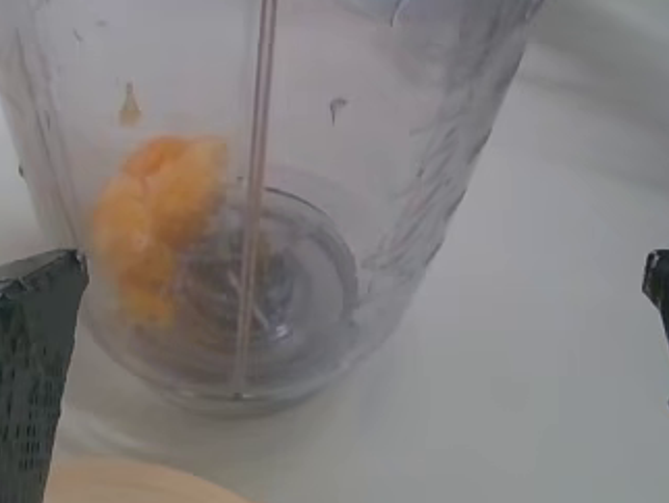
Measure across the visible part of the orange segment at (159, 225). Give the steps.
Actual size ≈ 2.3 cm
Opposite edges: (99, 201), (199, 242)
Size in the image = √((199 − 99)² + (242 − 201)²) = 108 px
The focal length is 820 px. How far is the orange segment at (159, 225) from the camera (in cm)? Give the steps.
Distance from the camera = focal length × actual size ÷ size in the image = 820 × 2.3 ÷ 108 = 17.5 cm
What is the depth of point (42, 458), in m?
0.086
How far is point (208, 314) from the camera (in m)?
0.191
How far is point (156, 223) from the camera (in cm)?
17.2
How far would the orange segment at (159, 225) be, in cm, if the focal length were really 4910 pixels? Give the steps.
Distance from the camera = focal length × actual size ÷ size in the image = 4910 × 2.3 ÷ 108 = 104.6 cm
